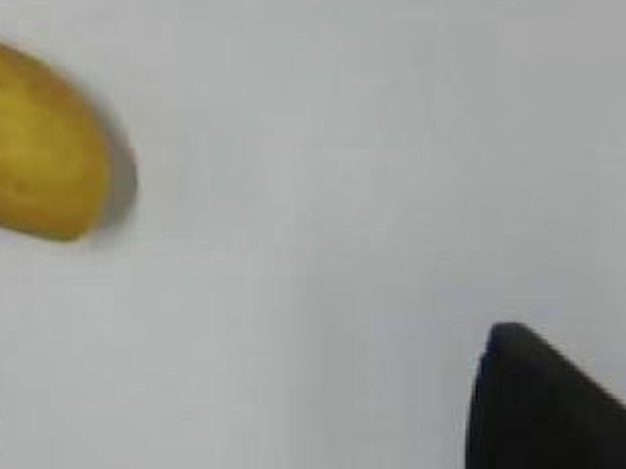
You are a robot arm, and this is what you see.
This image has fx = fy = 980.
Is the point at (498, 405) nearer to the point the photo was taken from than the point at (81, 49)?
yes
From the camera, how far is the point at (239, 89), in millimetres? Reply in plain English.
Somewhere near 357 mm.
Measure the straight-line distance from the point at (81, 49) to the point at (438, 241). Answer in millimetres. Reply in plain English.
About 149 mm.
